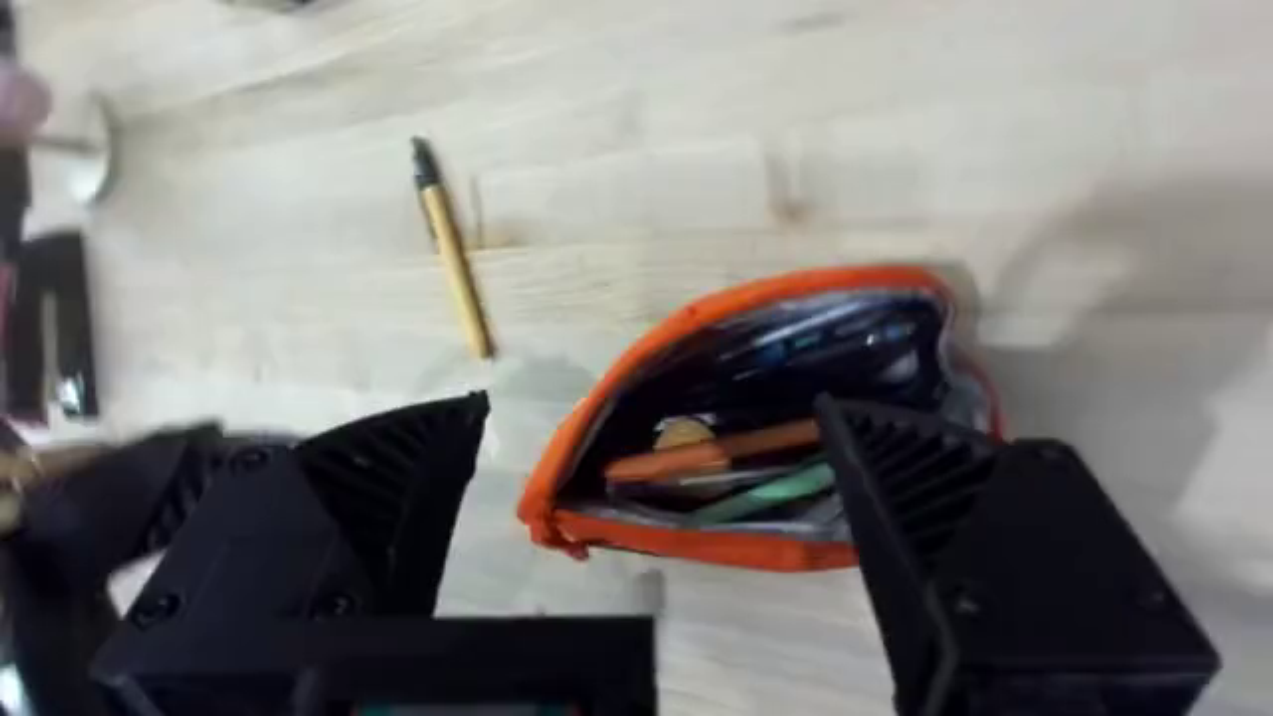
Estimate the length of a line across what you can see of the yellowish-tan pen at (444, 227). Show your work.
Physical span ≈ 14.9 cm
Endpoints: (414, 137), (488, 358)
Apparent span = sqrt((488 - 414)^2 + (358 - 137)^2) = 233 px
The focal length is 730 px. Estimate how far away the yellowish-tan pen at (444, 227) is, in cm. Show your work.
Depth = focal length * physical span / apparent span = 730 * 14.9 / 233 = 46.7 cm
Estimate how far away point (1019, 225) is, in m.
0.30
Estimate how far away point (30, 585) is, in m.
0.22
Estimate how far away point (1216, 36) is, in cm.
26.6
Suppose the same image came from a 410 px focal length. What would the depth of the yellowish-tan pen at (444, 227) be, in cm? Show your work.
Depth = focal length * physical span / apparent span = 410 * 14.9 / 233 = 26.2 cm
